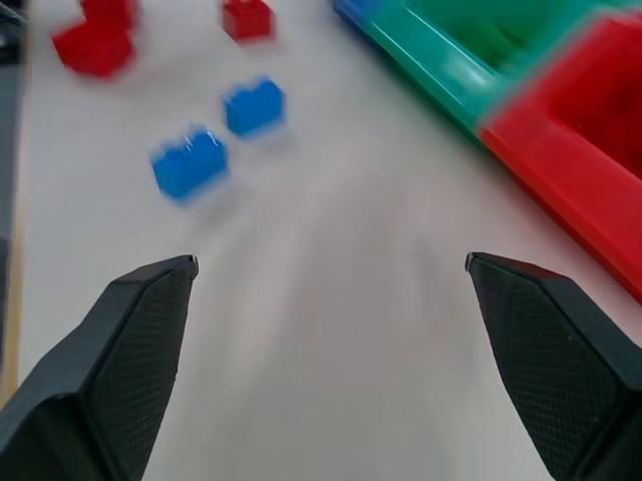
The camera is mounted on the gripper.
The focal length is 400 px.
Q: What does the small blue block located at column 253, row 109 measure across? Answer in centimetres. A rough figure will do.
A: 2 cm
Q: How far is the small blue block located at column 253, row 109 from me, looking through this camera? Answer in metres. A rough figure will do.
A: 0.21 m
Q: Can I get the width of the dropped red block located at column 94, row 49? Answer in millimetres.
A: 42 mm
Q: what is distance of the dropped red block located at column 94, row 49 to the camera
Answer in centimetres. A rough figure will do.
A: 23 cm
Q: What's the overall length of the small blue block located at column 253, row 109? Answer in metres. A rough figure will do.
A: 0.03 m
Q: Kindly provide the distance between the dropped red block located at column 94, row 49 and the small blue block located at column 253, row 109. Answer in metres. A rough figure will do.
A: 0.11 m
